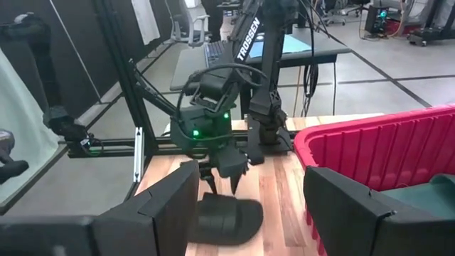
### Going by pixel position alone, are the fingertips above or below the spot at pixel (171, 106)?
In the photo, the fingertips are below the spot at pixel (171, 106).

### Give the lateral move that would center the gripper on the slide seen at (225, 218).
Estimate: 0.6 inches to the left.

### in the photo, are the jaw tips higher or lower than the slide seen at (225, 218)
The jaw tips are higher in the photo.

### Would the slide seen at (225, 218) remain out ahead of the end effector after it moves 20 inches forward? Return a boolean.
False

